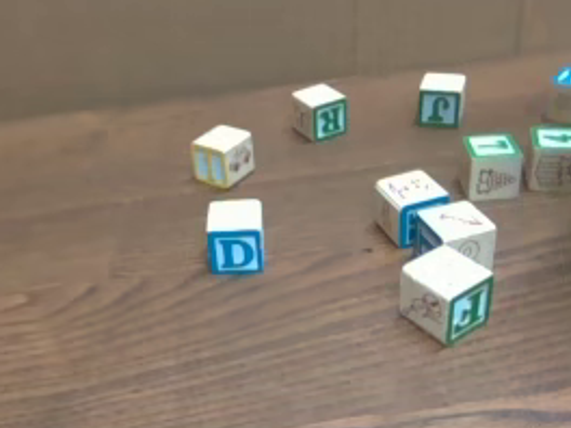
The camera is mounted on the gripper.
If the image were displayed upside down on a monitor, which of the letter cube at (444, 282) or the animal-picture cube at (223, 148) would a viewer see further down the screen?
the animal-picture cube
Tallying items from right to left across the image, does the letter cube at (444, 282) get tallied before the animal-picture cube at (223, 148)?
yes
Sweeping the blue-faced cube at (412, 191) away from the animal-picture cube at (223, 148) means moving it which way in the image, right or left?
right
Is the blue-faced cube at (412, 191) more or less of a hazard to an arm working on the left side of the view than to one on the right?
less
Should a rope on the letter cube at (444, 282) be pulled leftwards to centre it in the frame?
yes
